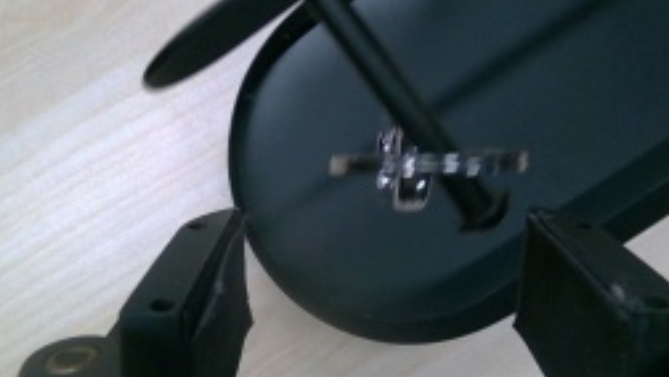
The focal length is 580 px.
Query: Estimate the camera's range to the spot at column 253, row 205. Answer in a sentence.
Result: The scene depth at the spot at column 253, row 205 is 25.6cm.
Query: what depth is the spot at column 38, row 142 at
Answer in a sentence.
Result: From the viewpoint of this photo, the spot at column 38, row 142 is 25.2cm away.
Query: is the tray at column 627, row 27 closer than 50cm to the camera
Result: Yes.
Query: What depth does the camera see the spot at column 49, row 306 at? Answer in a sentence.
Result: The depth of the spot at column 49, row 306 is 25.5cm.
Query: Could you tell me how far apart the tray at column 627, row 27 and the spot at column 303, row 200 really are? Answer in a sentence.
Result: A string stretched from the tray at column 627, row 27 to the spot at column 303, row 200 would measure 16.4cm.
